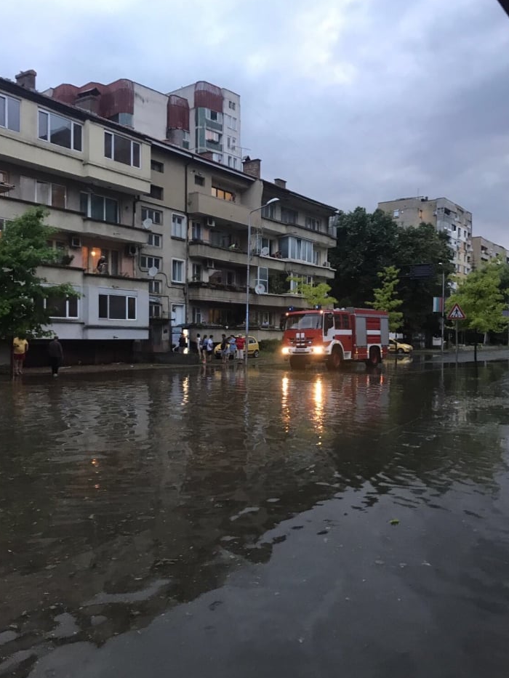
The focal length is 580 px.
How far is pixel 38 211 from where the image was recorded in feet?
76.3

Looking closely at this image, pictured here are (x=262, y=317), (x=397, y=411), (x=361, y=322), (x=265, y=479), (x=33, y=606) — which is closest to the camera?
(x=33, y=606)

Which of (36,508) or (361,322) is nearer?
(36,508)

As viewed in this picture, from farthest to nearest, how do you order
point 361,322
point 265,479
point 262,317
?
point 262,317 > point 361,322 > point 265,479

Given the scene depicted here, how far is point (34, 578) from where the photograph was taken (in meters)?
4.17

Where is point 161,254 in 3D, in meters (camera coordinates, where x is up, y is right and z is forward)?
(5.61, -6.16, 38.78)

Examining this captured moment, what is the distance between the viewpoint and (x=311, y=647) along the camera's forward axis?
328cm

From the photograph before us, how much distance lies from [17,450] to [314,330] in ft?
63.3

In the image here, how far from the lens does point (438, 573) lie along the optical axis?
4.24 m

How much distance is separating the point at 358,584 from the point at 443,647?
0.84 m

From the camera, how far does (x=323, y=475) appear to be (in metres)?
7.16

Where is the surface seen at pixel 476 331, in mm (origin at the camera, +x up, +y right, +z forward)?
(478, 13290, 34923)

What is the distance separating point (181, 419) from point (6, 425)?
3.24 meters

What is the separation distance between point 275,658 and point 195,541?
1.83 meters

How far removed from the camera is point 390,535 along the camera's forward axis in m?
5.07

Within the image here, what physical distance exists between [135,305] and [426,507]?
2985cm

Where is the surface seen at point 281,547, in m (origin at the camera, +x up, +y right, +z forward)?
(-1.71, 0.22, 4.76)

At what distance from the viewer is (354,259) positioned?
58558mm

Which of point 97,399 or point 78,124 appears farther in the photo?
point 78,124

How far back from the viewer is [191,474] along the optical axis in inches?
280

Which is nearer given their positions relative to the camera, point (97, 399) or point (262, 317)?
point (97, 399)

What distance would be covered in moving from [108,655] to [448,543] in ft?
9.71

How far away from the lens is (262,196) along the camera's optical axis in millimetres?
47565
